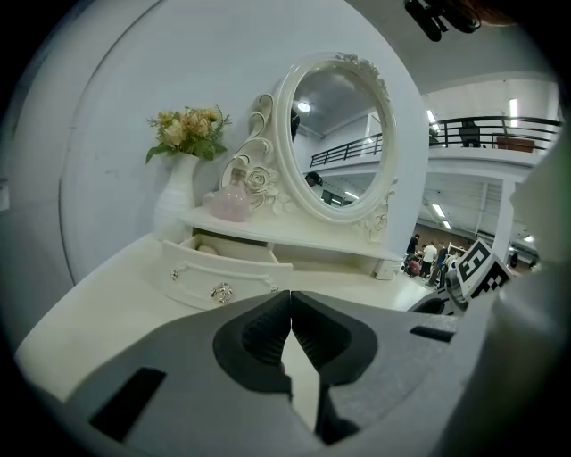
In this picture, how far from the camera is the small open drawer near (223, 268)? Give it in centimetres.
=> Approximately 14.1 cm
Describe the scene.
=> A gripper is in front of a white vanity table with an ornate mirror, a vase of flowers, a pink bottle and a partly open drawer. Behind it on the right is a large indoor space with people, bright ceiling lights and an upper level with a black railing.
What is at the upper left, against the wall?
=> Yellowish flowers in a white vase
For my depth test, please say which of pixel (401, 158) and pixel (206, 165) is the farther object.
=> Pixel (401, 158)
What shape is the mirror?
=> The mirror is oval.
